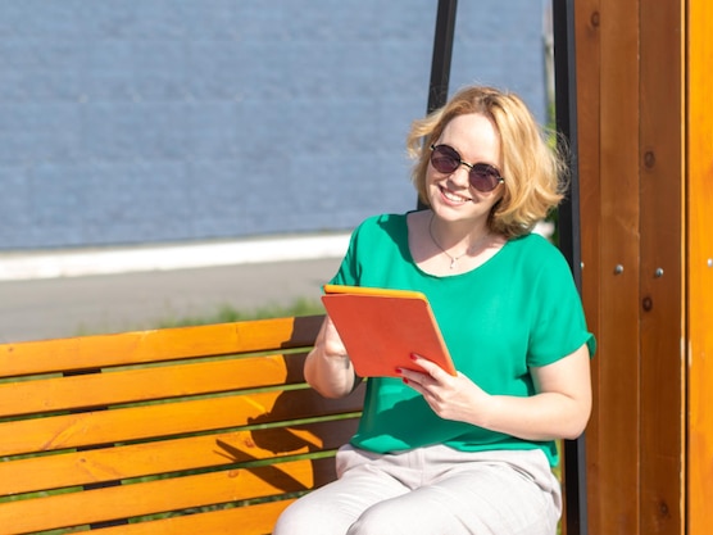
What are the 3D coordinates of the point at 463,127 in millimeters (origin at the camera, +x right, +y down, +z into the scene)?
(243, -317, 6028)

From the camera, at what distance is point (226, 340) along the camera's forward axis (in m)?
6.87

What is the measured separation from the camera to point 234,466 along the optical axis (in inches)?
277

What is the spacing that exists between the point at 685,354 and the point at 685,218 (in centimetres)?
31

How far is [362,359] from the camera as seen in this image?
570 cm

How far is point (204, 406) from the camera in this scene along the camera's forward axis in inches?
267

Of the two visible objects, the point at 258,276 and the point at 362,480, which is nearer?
the point at 362,480

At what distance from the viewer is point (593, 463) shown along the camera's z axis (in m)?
6.62

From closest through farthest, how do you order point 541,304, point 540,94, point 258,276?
point 541,304 → point 258,276 → point 540,94

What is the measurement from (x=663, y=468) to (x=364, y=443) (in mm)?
698

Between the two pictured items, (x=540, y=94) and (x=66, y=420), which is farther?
(x=540, y=94)

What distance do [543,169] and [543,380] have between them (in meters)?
0.50

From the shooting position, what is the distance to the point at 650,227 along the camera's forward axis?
6.12 m

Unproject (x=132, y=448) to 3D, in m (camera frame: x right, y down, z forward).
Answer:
(-0.56, 0.45, 6.65)

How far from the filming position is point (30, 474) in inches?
252

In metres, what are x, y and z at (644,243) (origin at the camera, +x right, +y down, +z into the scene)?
(0.67, -0.06, 6.17)

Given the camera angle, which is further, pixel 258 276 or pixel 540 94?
pixel 540 94

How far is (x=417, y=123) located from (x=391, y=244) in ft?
0.98

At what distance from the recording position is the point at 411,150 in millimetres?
6450

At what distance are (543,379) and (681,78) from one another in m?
0.74

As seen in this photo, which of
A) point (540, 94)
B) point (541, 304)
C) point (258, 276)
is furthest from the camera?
point (540, 94)

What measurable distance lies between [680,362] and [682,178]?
42 cm

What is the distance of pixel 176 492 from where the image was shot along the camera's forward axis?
665 centimetres
